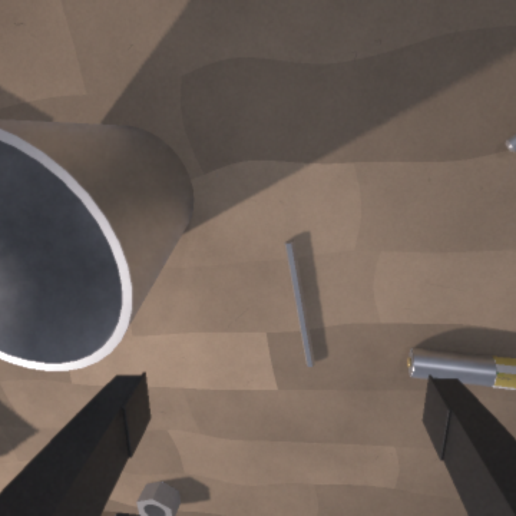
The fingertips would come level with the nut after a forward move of 105 mm.
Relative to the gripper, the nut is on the left.
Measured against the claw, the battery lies right.
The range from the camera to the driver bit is 190 mm.
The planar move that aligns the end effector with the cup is 106 mm to the left and 42 mm up.
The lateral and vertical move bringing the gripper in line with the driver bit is 6 mm to the right and 2 mm up.
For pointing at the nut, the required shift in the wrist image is down.
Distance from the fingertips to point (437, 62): 127 mm.
